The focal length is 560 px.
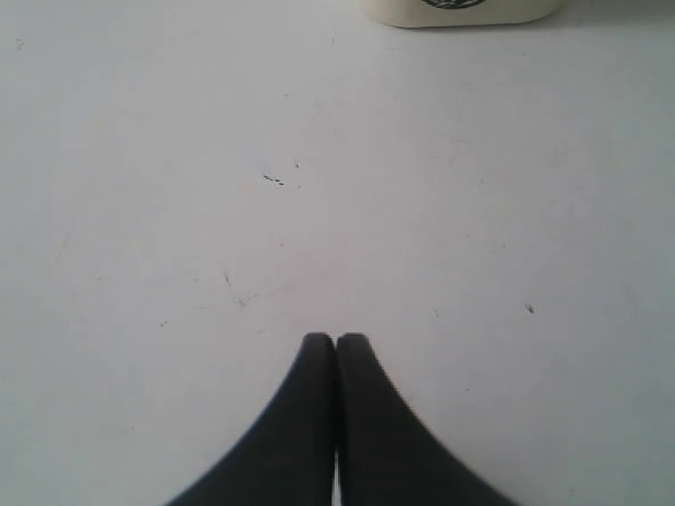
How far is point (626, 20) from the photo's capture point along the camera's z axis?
40.2 cm

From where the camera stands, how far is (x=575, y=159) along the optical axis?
0.31 metres

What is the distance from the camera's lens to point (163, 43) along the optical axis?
41.5cm

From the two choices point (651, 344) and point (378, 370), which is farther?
point (651, 344)

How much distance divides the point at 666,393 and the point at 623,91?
20.4 cm

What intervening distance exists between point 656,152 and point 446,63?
0.459 ft

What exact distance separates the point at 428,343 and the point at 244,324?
0.08m

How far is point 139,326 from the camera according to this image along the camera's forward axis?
0.829 feet

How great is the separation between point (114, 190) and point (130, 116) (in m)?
0.07

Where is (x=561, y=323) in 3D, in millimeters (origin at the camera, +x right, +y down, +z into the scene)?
(94, 30, 244)

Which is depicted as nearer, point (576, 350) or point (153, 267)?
point (576, 350)

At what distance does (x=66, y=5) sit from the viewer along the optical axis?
46.3 cm

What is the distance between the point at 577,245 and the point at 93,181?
0.845ft

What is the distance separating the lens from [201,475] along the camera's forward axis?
0.21 metres

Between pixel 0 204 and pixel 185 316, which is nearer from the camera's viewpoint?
pixel 185 316

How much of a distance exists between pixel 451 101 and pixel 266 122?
11.6 centimetres

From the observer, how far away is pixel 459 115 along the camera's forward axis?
0.34 m

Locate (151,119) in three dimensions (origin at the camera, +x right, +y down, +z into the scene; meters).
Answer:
(-0.118, -0.085, 0.354)

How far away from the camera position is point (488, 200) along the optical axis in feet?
0.96

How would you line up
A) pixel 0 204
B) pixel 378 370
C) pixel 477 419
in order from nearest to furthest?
pixel 378 370, pixel 477 419, pixel 0 204

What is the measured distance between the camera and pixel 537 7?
1.273 feet

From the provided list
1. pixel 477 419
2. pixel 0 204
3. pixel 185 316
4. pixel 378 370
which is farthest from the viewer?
pixel 0 204

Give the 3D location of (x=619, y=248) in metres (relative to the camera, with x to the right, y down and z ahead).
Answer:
(0.131, -0.002, 0.269)
